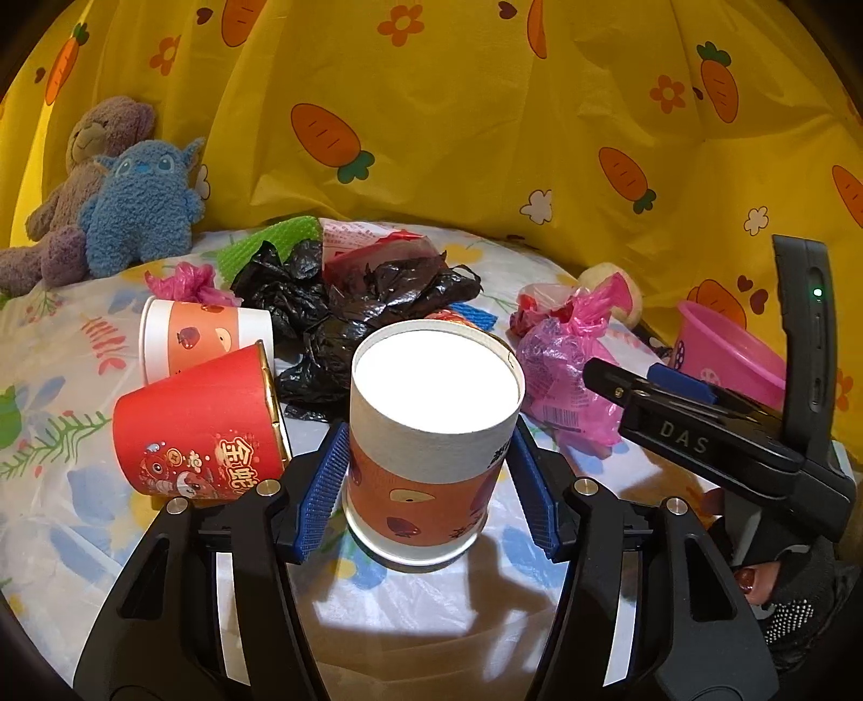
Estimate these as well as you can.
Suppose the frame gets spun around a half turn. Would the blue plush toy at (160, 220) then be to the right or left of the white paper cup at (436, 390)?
Right
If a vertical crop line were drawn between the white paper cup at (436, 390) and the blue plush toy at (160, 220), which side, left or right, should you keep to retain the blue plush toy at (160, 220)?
Left
